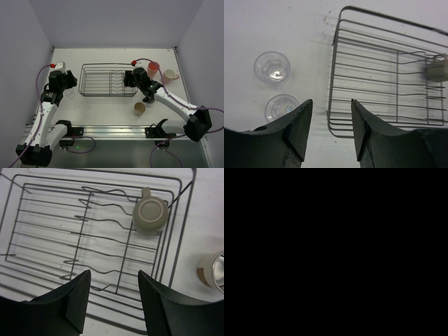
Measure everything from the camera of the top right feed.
camera depth of the rack at (x=331, y=105): 33.6 centimetres
